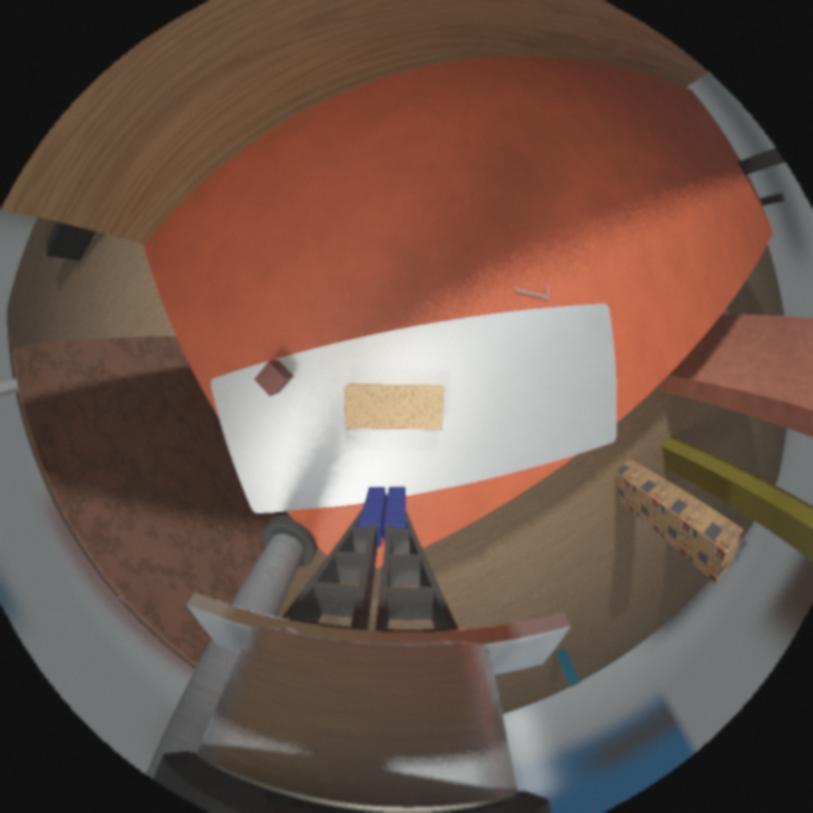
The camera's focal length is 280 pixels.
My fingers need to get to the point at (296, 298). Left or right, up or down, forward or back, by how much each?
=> 0.130m left, 0.131m up and 0.222m forward.
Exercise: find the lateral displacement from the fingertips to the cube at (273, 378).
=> It comes to 0.149m left.
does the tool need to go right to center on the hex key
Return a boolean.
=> True
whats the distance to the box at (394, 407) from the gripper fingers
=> 0.188m away.
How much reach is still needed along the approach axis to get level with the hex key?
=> About 0.224m along the axis.
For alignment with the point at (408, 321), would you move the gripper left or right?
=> From what I can see, right.
